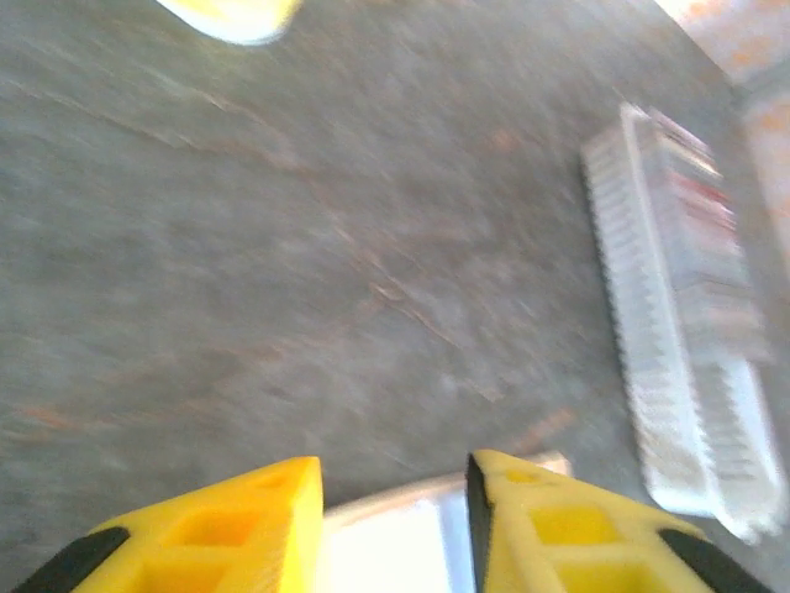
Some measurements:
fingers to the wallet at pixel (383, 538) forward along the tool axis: 4.6 cm
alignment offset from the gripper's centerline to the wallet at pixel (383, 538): left by 0.4 cm, down by 7.7 cm
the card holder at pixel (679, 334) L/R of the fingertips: right
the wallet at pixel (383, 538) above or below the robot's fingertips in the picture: below
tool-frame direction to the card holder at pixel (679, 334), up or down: down
